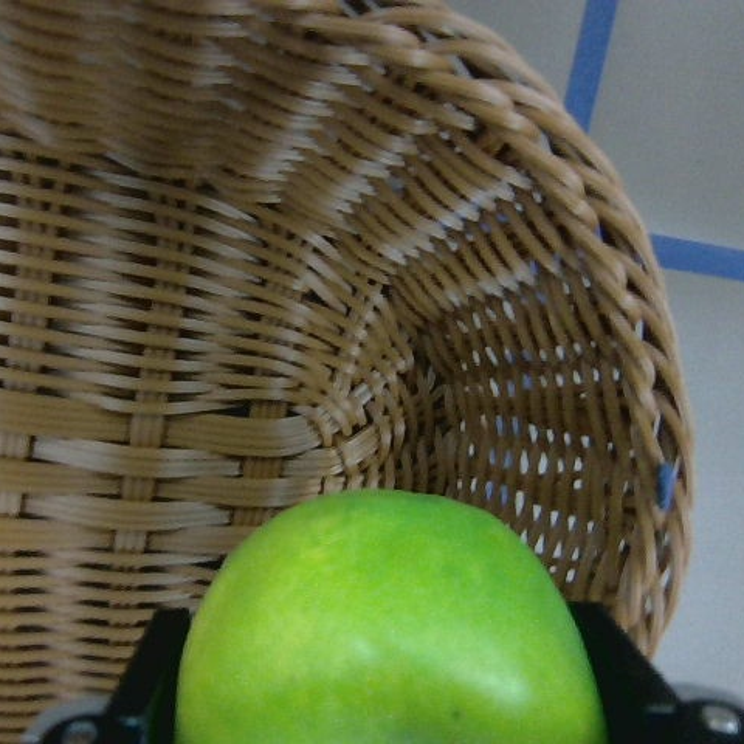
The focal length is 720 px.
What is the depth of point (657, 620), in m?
0.172
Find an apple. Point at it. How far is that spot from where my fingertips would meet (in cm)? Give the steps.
Where the fingertips would meet: at (375, 636), depth ≈ 16.0 cm
Apple: at (377, 616), depth ≈ 13.6 cm
Ahead = object depth - fingertip depth = 13.6 - 16.0 = -2.4 cm
Right of the fingertips ≈ -0.1 cm
Down from the fingertips ≈ -1.3 cm
Distance = √(ahead² + right² + down²) = √((-2.4)² + (-0.1)² + (-1.3)²) = 2.7 cm
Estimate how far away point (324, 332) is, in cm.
20.2
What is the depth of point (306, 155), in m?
0.174
